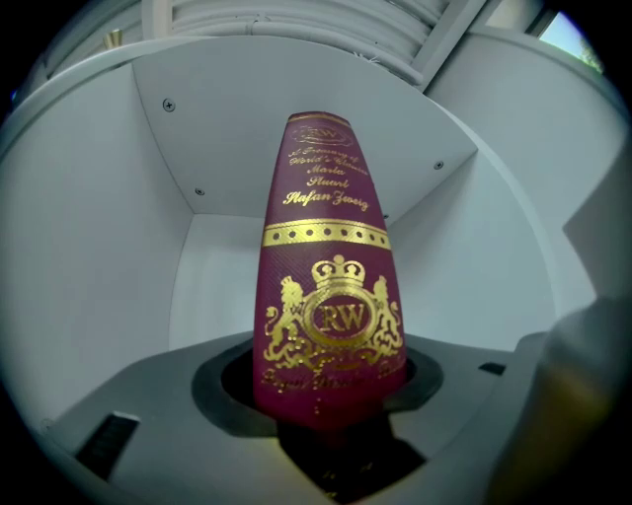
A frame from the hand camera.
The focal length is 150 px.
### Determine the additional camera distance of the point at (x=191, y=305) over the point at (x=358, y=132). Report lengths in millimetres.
The point at (x=191, y=305) sits deeper in the scene than the point at (x=358, y=132), by 47 millimeters.

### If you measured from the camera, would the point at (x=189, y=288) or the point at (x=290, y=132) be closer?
Checking the point at (x=189, y=288) against the point at (x=290, y=132), the one with less depth is the point at (x=290, y=132).

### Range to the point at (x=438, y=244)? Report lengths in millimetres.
The range from the camera to the point at (x=438, y=244) is 186 millimeters.

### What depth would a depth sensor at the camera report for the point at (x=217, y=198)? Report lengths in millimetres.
The depth at the point at (x=217, y=198) is 189 millimeters.

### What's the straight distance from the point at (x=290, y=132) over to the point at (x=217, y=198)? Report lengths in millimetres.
The distance of the point at (x=290, y=132) from the point at (x=217, y=198) is about 156 millimeters.

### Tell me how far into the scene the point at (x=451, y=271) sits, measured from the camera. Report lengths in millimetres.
Looking through the camera, the point at (x=451, y=271) is about 165 millimeters away.

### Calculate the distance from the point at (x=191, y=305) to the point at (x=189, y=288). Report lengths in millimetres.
Between the point at (x=191, y=305) and the point at (x=189, y=288), the distance is 25 millimeters.

